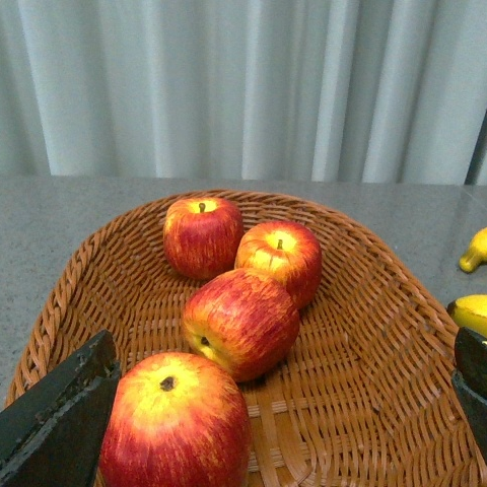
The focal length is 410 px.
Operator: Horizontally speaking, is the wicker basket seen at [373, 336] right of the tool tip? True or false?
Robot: true
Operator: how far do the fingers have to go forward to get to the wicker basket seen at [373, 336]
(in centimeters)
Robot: About 13.5 centimeters, forward only.
